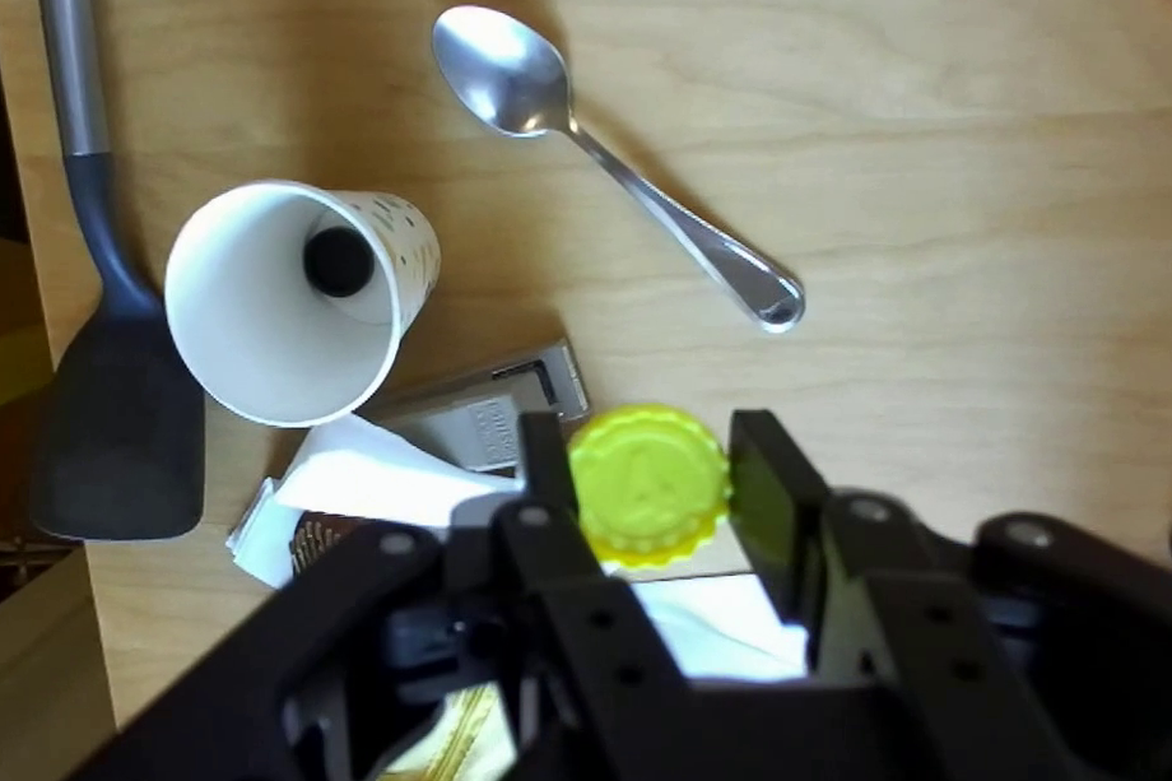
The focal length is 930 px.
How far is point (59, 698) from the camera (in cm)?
104.4
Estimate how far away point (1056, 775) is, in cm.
7.3
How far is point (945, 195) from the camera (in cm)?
37.3
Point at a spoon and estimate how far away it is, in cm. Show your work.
Location: (503, 66)
Edges: (437, 19), (803, 311)
Size in the image = sqrt((803 - 437)^2 + (311 - 19)^2) = 468 px
True size ≈ 19.4 cm
Depth = focal length * true size / size in the image = 930 * 19.4 / 468 = 38.6 cm
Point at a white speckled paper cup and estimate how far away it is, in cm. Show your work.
Location: (288, 349)
Edges: (165, 288), (412, 320)
Size in the image = sqrt((412 - 165)^2 + (320 - 288)^2) = 249 px
True size ≈ 9.2 cm
Depth = focal length * true size / size in the image = 930 * 9.2 / 249 = 34.4 cm
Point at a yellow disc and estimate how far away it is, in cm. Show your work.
Location: (645, 455)
Edges: (638, 405), (666, 564)
Size in the image = sqrt((666 - 638)^2 + (564 - 405)^2) = 161 px
True size ≈ 2.8 cm
Depth = focal length * true size / size in the image = 930 * 2.8 / 161 = 16.2 cm
